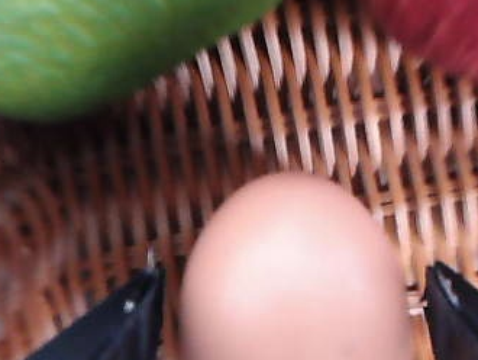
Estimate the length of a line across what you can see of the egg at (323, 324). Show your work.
Real span ~ 4.1 cm
Opposite edges: (180, 324), (409, 324)
Span in the image = 409 - 180 = 229 px
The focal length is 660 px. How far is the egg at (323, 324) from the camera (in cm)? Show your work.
Depth = focal length * real span / span in the image = 660 * 4.1 / 229 = 11.8 cm
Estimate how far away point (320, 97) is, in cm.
14.6
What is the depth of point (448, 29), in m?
0.097
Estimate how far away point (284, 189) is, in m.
0.119
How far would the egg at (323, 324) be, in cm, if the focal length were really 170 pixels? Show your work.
Depth = focal length * real span / span in the image = 170 * 4.1 / 229 = 3.0 cm
